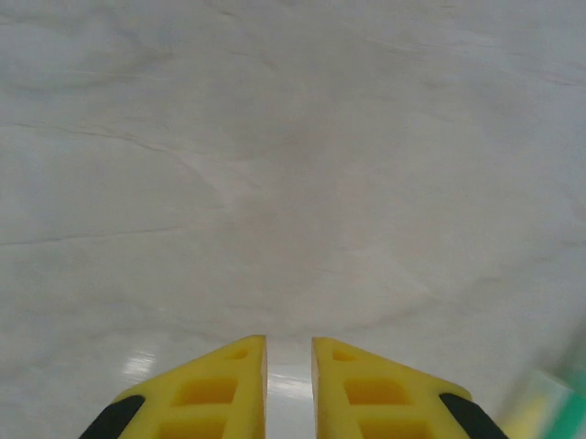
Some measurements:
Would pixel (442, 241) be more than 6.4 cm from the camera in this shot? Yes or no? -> yes
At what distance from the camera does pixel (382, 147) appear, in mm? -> That's 150 mm.
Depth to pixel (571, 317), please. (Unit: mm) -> Close to 169 mm.
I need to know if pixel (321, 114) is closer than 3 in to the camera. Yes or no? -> no
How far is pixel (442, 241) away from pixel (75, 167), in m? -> My estimate is 0.159 m.
